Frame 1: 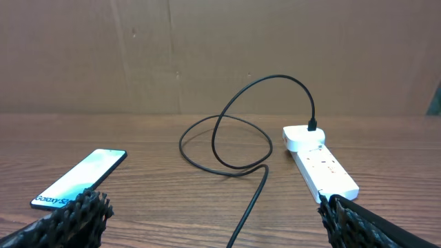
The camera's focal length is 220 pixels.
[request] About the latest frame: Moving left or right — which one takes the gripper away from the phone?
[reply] right
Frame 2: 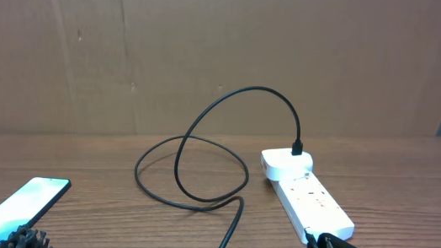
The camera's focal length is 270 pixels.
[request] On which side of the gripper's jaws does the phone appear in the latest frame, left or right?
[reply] left
